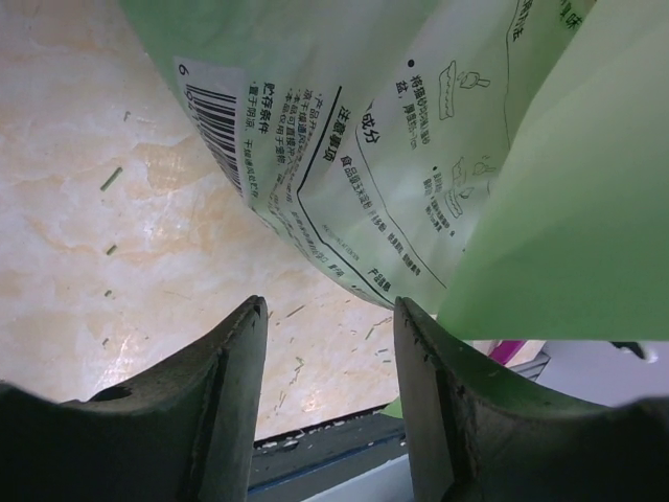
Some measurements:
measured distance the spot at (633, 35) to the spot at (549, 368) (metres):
0.914
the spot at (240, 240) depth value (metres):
0.283
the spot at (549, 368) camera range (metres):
0.914
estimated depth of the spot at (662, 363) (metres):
0.779
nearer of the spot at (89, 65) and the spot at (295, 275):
spot at (89, 65)
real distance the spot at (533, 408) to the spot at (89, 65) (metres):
0.206
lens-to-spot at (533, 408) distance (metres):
0.062
